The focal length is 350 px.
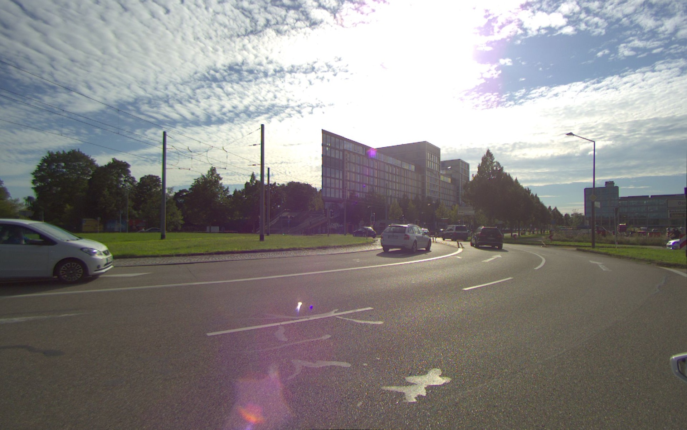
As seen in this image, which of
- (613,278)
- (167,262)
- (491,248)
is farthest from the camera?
(491,248)

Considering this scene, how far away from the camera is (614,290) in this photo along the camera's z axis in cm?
818

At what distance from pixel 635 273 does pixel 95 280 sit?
1536cm

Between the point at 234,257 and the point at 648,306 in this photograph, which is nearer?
the point at 648,306

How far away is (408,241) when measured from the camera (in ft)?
59.5

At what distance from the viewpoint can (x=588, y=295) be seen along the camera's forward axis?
7.61 meters

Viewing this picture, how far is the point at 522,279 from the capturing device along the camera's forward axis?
9.38 m

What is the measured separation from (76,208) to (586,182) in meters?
87.5

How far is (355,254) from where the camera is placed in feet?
50.8

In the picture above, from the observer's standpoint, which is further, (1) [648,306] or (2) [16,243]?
(2) [16,243]

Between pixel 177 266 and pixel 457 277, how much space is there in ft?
27.2

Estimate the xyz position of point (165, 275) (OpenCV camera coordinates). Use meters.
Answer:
(-4.77, 1.45, 9.31)

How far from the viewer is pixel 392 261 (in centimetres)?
1311

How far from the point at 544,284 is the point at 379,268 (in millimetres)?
4569

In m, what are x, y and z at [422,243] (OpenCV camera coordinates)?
(4.32, 1.43, 20.03)

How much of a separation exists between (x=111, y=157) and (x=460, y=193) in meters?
72.8

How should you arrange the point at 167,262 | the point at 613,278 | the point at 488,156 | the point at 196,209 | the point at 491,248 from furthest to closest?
the point at 196,209 > the point at 488,156 > the point at 491,248 > the point at 167,262 > the point at 613,278

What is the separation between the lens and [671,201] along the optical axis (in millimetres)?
18044

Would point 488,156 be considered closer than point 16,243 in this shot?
No

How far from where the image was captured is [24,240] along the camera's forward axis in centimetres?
790

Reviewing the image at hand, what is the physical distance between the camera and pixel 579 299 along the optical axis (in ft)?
23.1

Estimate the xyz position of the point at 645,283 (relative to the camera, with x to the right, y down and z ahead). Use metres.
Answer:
(7.96, 1.68, 9.36)

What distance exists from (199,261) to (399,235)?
958 cm
